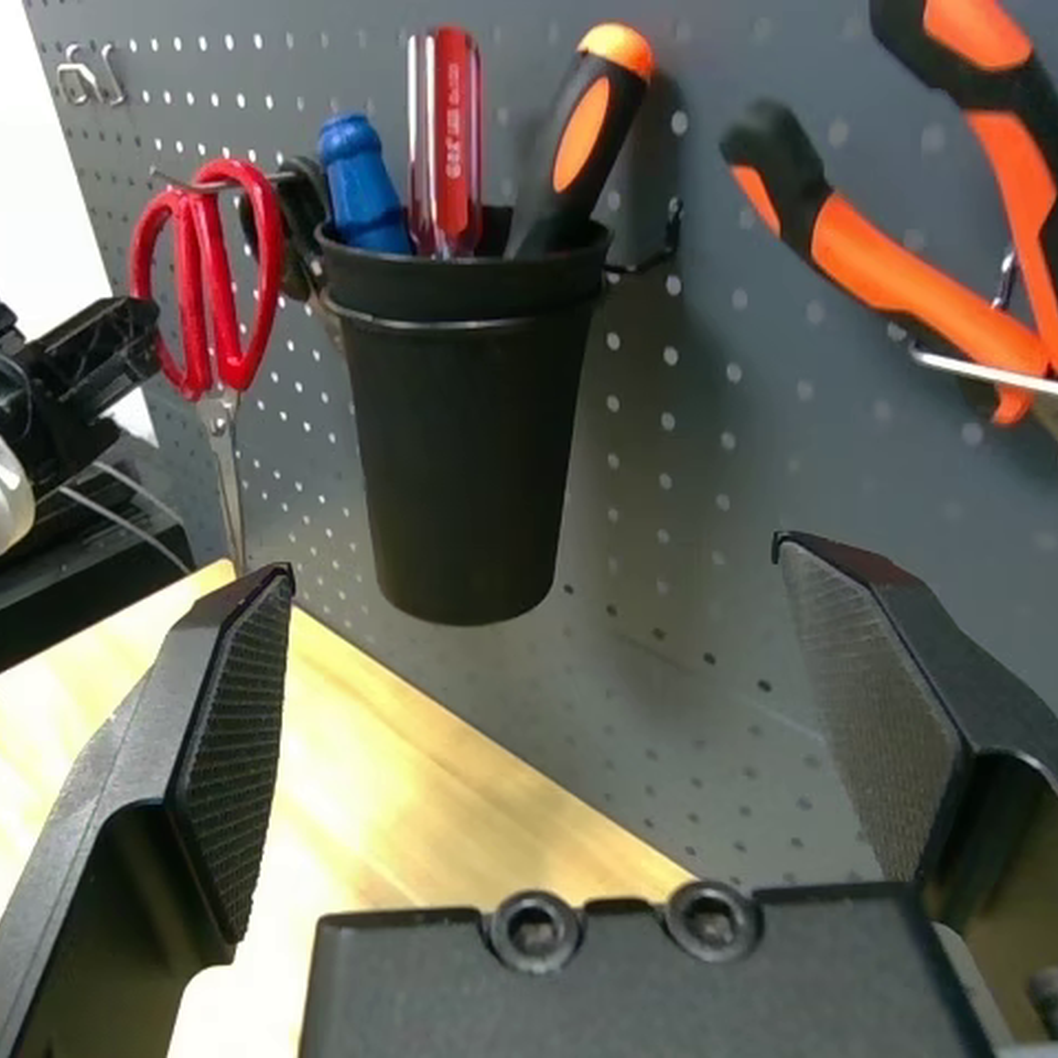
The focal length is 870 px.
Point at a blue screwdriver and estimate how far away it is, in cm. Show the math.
Position in the image: (358, 188)
Opposite edges: (332, 196), (389, 179)
Apparent span = √((389 - 332)² + (196 - 179)²) = 59 px
Physical span ≈ 1.6 cm
Distance from the camera = focal length × physical span / apparent span = 870 × 1.6 / 59 = 23.6 cm
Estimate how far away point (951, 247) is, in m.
0.220
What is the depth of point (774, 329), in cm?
26.4
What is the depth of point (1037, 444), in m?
0.226
